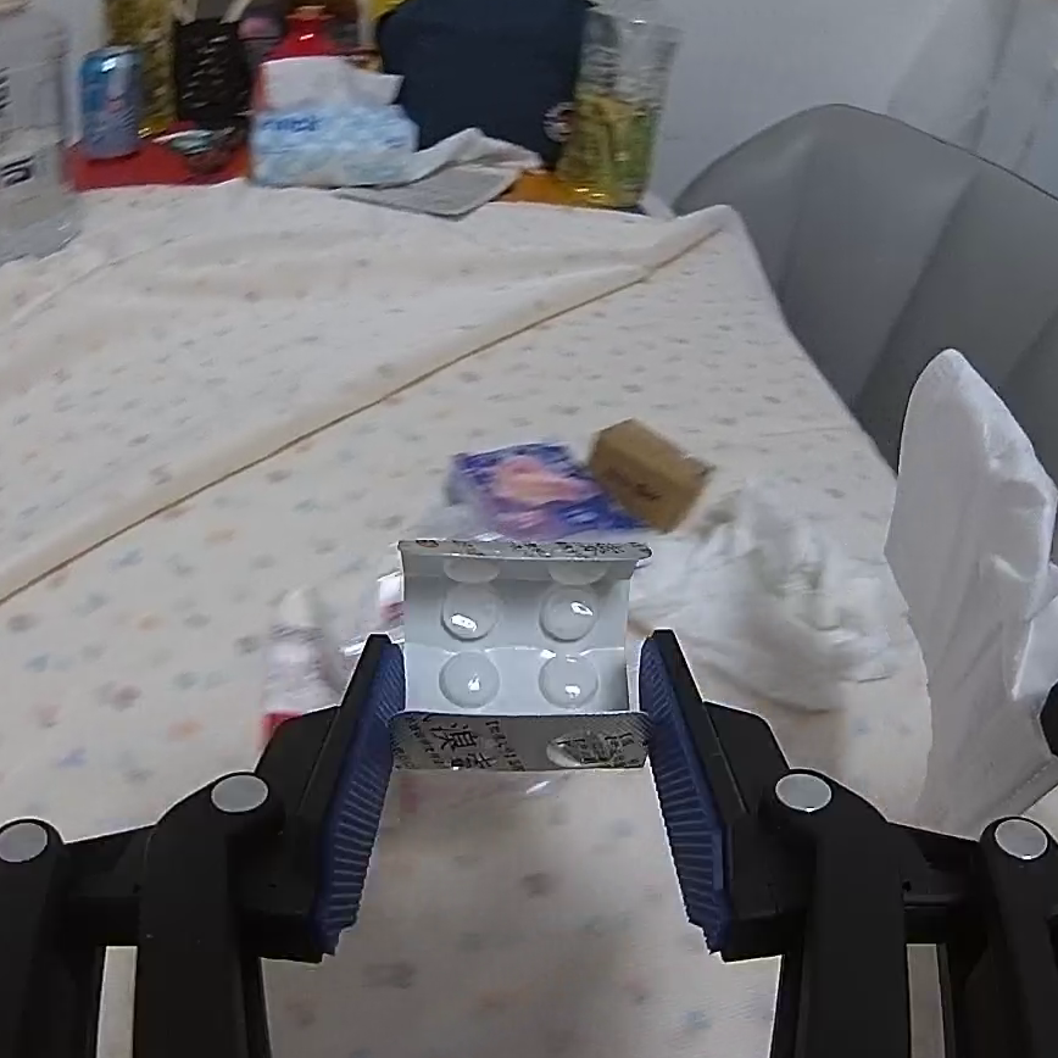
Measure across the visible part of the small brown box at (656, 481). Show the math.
Actual size: about 5.1 cm
Edges: (592, 441), (695, 506)
Apparent size = sqrt((695 - 592)^2 + (506 - 441)^2) = 122 px
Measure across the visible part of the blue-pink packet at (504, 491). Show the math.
Actual size: about 6.3 cm
Edges: (449, 491), (605, 491)
Apparent size = 605 - 449 = 156 px
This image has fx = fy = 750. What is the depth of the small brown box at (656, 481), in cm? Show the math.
Distance = focal length * actual size / apparent size = 750 * 5.1 / 122 = 31.4 cm
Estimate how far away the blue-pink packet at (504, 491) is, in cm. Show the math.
Distance = focal length * actual size / apparent size = 750 * 6.3 / 156 = 30.3 cm
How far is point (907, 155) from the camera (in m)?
0.632
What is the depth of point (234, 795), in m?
0.077
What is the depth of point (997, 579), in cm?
12.7
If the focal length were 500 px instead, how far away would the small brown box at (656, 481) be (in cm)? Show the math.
Distance = focal length * actual size / apparent size = 500 * 5.1 / 122 = 20.9 cm
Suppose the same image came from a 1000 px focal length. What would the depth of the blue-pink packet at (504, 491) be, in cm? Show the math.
Distance = focal length * actual size / apparent size = 1000 * 6.3 / 156 = 40.4 cm
